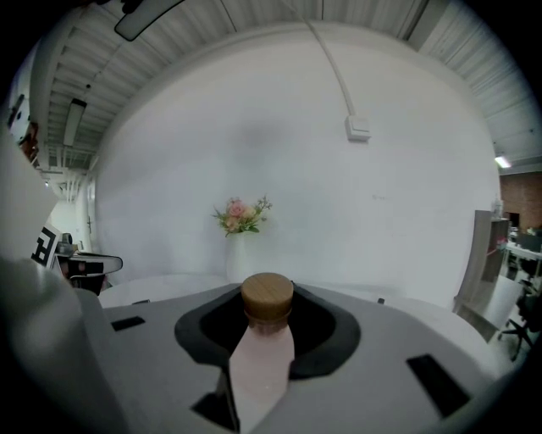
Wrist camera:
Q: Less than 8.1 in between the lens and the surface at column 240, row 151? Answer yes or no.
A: no
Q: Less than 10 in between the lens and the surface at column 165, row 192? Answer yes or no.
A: no
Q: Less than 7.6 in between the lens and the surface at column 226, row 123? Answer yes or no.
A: no
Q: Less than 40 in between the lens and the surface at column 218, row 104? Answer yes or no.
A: yes
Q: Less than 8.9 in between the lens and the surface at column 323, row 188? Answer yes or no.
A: no
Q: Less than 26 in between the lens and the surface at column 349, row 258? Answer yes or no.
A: yes
